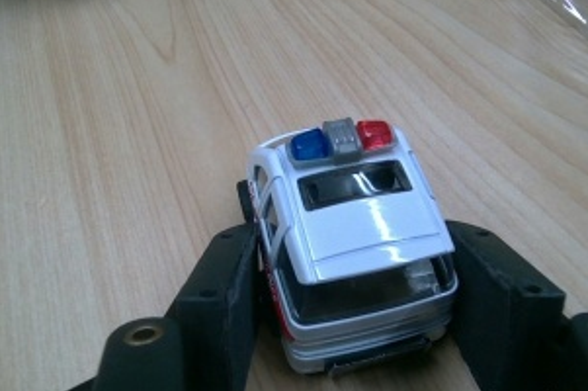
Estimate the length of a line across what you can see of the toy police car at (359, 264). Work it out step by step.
Real size ~ 5.0 cm
Opposite edges: (322, 123), (384, 357)
Apparent size = sqrt((384 - 322)**2 + (357 - 123)**2) = 242 px
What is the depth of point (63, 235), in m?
0.122
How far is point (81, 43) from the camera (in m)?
0.170
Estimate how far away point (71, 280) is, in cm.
11.4
